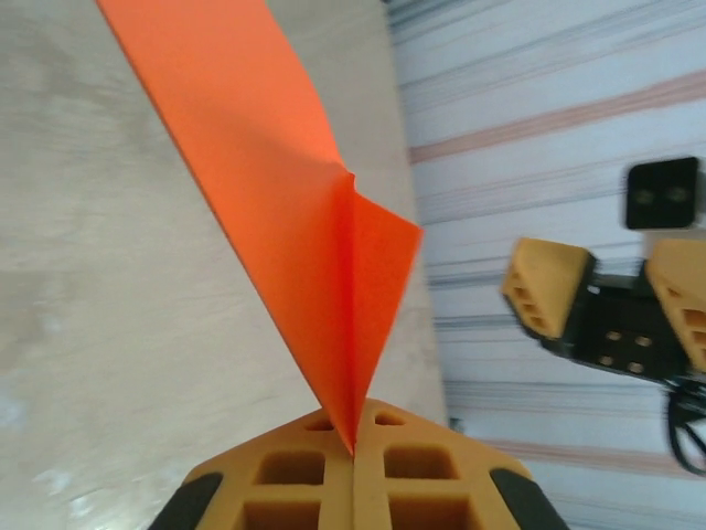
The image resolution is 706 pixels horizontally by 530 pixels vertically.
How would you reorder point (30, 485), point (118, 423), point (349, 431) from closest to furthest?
point (349, 431)
point (30, 485)
point (118, 423)

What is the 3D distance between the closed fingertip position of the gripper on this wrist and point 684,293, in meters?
0.145

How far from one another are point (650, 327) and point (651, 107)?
1.569 ft

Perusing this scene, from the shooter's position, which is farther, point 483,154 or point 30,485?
point 483,154

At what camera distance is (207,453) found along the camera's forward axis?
29.8 centimetres

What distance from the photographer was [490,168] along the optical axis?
0.672 meters

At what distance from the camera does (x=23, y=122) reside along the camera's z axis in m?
0.221

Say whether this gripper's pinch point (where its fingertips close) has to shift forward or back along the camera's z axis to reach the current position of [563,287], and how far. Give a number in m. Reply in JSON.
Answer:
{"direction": "forward", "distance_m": 0.154}

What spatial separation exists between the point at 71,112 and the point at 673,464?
0.826m

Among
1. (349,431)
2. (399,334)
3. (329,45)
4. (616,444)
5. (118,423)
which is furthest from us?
(616,444)

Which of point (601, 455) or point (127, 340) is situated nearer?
point (127, 340)

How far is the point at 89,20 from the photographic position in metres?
0.257

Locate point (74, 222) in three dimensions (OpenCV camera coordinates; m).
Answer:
(-0.153, -0.022, 0.237)

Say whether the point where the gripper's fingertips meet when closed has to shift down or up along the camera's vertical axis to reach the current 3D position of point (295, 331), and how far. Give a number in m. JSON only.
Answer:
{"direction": "up", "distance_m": 0.022}

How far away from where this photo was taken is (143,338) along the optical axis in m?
0.266

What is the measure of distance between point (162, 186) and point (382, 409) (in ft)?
0.841

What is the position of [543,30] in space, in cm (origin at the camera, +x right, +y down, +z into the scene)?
(28.0, -33.3, 61.2)

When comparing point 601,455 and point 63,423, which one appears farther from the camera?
point 601,455

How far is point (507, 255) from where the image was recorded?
681mm

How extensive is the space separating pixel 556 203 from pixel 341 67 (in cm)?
36.9

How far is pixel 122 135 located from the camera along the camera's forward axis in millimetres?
268

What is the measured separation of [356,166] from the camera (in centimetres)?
53.3

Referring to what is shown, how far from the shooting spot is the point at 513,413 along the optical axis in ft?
2.355

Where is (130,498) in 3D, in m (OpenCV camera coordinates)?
(-0.127, 0.138, 0.248)

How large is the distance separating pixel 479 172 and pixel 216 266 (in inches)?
19.40

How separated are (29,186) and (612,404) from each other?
2.461 feet

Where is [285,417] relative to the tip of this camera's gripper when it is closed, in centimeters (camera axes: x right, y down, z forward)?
(-5.5, 10.0, 27.6)
